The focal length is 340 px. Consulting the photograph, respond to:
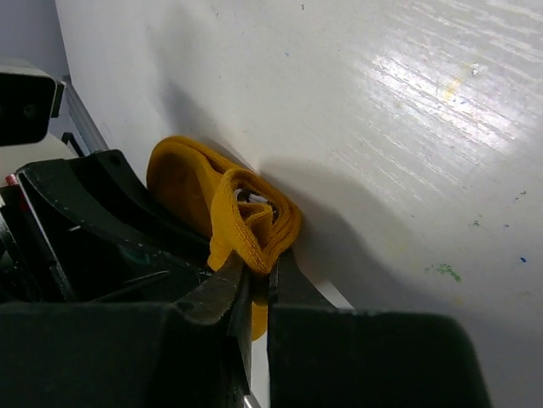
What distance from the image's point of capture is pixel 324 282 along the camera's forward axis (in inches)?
5.79

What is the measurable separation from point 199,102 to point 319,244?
0.366 feet

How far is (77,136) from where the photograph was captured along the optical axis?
57.8cm

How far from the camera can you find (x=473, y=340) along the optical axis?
96 mm

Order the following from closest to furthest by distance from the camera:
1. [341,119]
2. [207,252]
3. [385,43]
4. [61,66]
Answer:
[385,43] < [341,119] < [207,252] < [61,66]

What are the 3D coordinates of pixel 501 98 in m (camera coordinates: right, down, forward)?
(0.052, -0.024, 0.074)

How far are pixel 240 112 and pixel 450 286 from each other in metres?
0.12

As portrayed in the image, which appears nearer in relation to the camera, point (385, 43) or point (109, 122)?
point (385, 43)

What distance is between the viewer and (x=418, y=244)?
10.2cm

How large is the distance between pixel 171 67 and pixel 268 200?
120 millimetres

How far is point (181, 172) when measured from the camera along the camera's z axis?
0.21 meters

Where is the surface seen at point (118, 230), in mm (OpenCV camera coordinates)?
(-77, 13, 169)

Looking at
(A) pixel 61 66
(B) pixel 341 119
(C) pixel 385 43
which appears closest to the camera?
(C) pixel 385 43

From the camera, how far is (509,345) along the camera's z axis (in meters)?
0.09

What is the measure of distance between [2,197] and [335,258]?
166mm

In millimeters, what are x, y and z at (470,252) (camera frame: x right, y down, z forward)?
(54, 13, 90)

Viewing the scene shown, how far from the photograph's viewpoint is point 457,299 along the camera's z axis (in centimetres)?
9.7

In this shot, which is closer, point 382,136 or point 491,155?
point 491,155

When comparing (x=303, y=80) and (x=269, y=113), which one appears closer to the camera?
(x=303, y=80)

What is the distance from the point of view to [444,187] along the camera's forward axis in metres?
0.09

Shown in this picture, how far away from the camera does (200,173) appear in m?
0.18

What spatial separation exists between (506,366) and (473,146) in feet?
0.20

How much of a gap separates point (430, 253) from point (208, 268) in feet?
0.36
